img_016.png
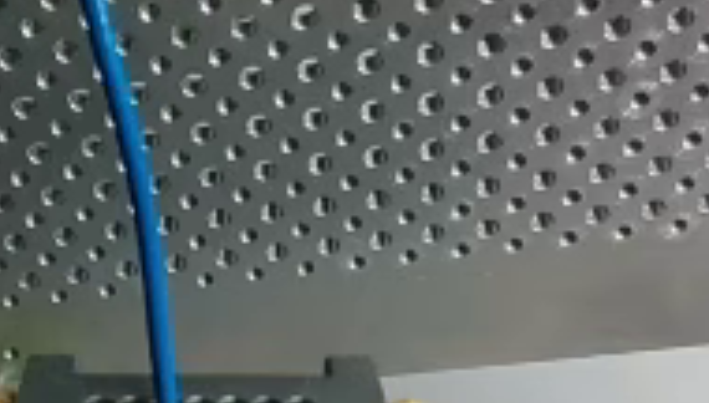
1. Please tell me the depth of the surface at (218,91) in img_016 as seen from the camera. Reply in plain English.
From where the picture was taken, the surface at (218,91) in img_016 is about 0.387 m away.
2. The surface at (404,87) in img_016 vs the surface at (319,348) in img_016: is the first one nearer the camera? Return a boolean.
true
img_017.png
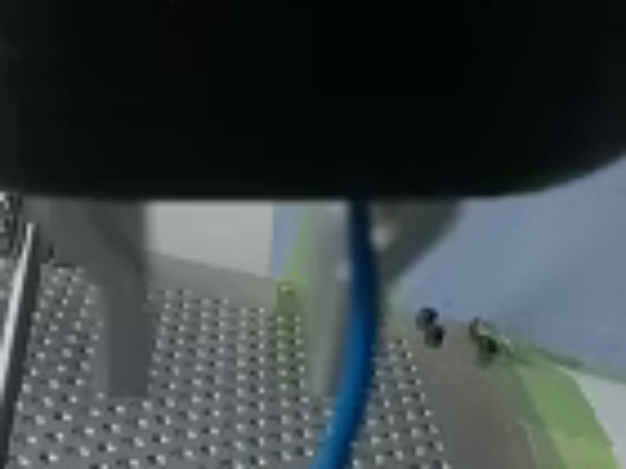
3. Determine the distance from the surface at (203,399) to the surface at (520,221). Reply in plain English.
As the crow flies, the surface at (203,399) to the surface at (520,221) is 0.525 m.
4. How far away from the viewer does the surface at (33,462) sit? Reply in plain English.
The surface at (33,462) appears at a camera distance of 0.486 m.
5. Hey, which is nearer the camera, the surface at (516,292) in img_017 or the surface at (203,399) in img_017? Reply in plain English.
Of the surface at (516,292) in img_017 and the surface at (203,399) in img_017, nearest the camera position is the surface at (203,399) in img_017.
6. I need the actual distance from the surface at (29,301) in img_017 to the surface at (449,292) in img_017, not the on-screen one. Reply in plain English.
The segment joining the surface at (29,301) in img_017 and the surface at (449,292) in img_017 has a length of 0.648 m.
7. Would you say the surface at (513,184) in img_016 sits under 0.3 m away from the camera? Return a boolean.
false
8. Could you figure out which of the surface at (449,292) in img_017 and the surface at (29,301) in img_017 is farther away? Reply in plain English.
Between the surface at (449,292) in img_017 and the surface at (29,301) in img_017, the greater distance from the camera belongs to the surface at (449,292) in img_017.
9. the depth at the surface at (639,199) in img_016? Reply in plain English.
The surface at (639,199) in img_016 lies at roughly 0.438 m from the camera.
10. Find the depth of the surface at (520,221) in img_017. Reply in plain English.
In camera coordinates, the surface at (520,221) in img_017 has a depth of 1.065 m.
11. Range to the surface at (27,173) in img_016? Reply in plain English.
Relative to the camera, the surface at (27,173) in img_016 sits at a depth of 0.400 m.
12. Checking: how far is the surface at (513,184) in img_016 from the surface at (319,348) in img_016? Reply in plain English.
The straight-line distance between the surface at (513,184) in img_016 and the surface at (319,348) in img_016 is 0.109 m.
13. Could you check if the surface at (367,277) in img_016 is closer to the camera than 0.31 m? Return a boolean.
false
